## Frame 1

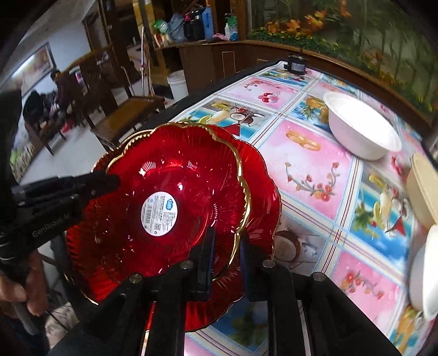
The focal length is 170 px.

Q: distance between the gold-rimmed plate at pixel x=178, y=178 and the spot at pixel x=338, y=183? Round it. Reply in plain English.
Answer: The 3D distance between the gold-rimmed plate at pixel x=178, y=178 and the spot at pixel x=338, y=183 comes to 19 centimetres.
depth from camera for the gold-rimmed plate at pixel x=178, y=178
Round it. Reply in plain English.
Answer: The z-distance from the camera to the gold-rimmed plate at pixel x=178, y=178 is 17 centimetres.
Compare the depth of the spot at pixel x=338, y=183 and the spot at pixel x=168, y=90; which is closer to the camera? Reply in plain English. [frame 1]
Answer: Weighing the spot at pixel x=338, y=183 against the spot at pixel x=168, y=90 for camera distance, the nearer is the spot at pixel x=338, y=183.
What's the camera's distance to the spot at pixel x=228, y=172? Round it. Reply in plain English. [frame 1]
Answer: Relative to the camera, the spot at pixel x=228, y=172 sits at a depth of 14 centimetres.
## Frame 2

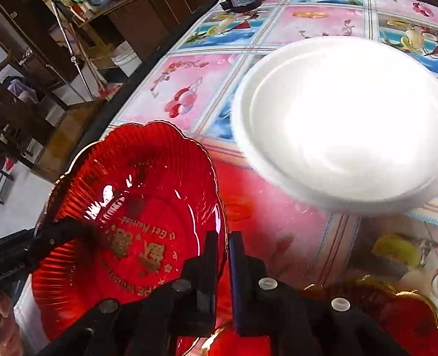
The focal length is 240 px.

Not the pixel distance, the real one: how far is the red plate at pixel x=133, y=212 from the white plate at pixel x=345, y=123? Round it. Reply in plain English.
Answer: From the red plate at pixel x=133, y=212 to the white plate at pixel x=345, y=123 it is 20 centimetres.
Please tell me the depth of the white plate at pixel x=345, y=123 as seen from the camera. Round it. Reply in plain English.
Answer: From the lens, the white plate at pixel x=345, y=123 is about 17 centimetres away.
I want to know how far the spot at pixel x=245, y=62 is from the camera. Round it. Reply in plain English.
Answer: The spot at pixel x=245, y=62 sits 26 centimetres from the camera.
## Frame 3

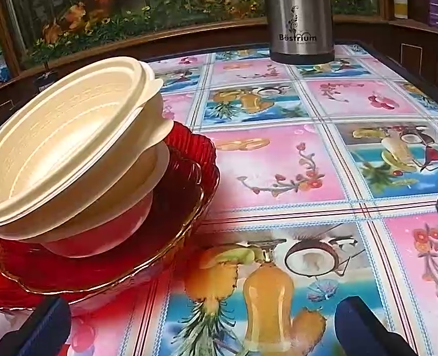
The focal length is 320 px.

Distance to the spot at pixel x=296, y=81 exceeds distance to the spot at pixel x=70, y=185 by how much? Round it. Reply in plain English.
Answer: The front-to-back separation from the spot at pixel x=70, y=185 back to the spot at pixel x=296, y=81 is 33 centimetres.
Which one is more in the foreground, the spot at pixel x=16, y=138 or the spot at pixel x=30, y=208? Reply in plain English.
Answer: Between the spot at pixel x=16, y=138 and the spot at pixel x=30, y=208, the one that comes first in depth is the spot at pixel x=30, y=208.
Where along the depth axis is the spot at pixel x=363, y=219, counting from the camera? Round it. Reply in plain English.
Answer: Seen from the camera, the spot at pixel x=363, y=219 lies at a depth of 21 centimetres.
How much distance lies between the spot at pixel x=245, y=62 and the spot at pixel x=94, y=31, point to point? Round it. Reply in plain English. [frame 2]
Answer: The estimated distance from the spot at pixel x=94, y=31 to the spot at pixel x=245, y=62 is 192 centimetres.
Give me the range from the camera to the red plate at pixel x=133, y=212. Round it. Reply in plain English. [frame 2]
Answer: The distance from the camera to the red plate at pixel x=133, y=212 is 21 centimetres.
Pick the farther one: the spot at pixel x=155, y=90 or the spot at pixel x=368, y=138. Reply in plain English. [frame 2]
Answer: Of the spot at pixel x=155, y=90 and the spot at pixel x=368, y=138, the one farther from the camera is the spot at pixel x=155, y=90.
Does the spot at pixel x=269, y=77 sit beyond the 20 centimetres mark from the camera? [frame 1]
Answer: yes
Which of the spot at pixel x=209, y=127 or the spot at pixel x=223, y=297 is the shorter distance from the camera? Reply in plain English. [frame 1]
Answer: Checking the spot at pixel x=209, y=127 against the spot at pixel x=223, y=297, the one with less depth is the spot at pixel x=223, y=297.
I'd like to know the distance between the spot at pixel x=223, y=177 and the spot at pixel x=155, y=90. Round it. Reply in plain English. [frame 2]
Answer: A string stretched from the spot at pixel x=223, y=177 to the spot at pixel x=155, y=90 would measure 18 centimetres.
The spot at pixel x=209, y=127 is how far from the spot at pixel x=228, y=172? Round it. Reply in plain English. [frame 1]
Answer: The direct distance between the spot at pixel x=228, y=172 and the spot at pixel x=209, y=127 works out to 5 centimetres.
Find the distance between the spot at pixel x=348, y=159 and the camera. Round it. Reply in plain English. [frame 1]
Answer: The z-distance from the camera to the spot at pixel x=348, y=159 is 19 centimetres.
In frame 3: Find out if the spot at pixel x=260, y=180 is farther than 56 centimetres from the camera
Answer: no
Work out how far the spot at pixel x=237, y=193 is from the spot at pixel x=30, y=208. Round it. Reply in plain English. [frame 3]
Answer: The segment joining the spot at pixel x=237, y=193 and the spot at pixel x=30, y=208 has a length of 16 centimetres.
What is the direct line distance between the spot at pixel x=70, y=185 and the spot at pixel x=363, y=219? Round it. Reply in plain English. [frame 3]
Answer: The distance of the spot at pixel x=70, y=185 from the spot at pixel x=363, y=219 is about 19 centimetres.
